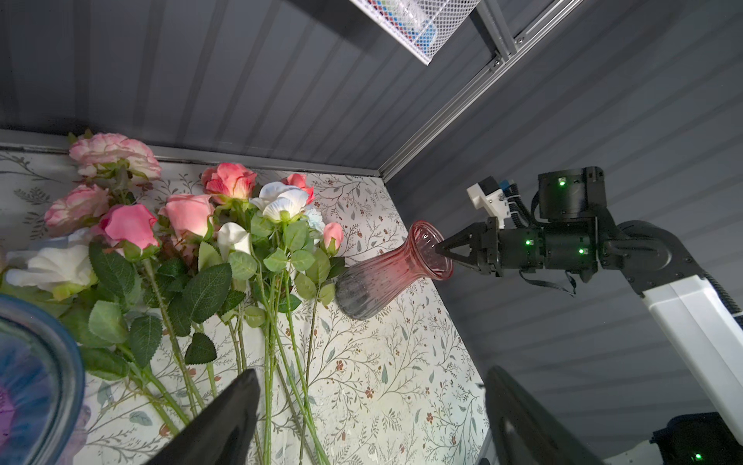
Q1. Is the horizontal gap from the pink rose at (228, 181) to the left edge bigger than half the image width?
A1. no

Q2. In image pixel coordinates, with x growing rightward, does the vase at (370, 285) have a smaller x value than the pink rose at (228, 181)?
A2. no

